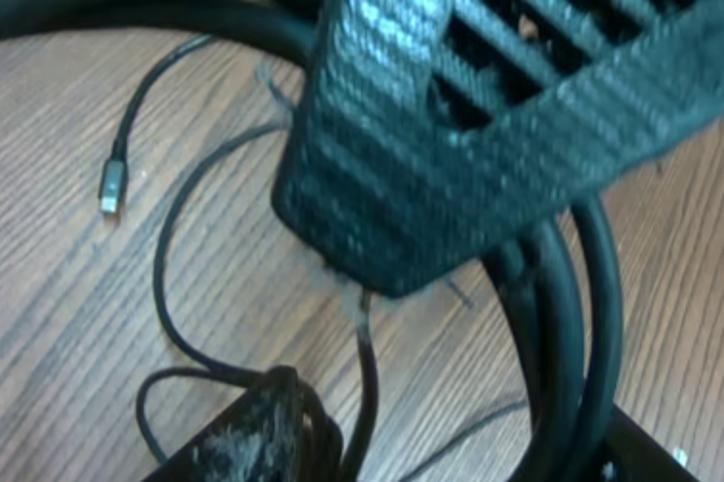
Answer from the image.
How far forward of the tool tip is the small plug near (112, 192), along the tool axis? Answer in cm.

22

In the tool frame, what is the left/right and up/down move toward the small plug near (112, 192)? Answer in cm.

17 left; 8 down

